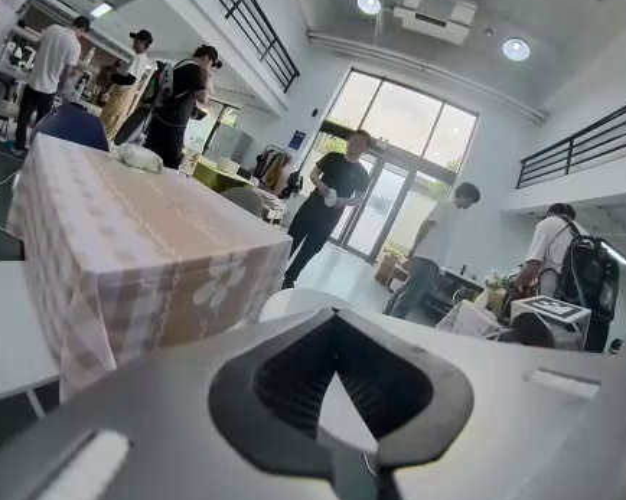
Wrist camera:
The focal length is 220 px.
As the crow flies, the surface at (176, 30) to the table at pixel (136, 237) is 400 cm.
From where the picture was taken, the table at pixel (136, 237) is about 33 cm away.
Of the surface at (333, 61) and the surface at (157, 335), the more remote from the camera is the surface at (333, 61).
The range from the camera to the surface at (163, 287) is 34 cm.
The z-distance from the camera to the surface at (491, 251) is 369 cm.
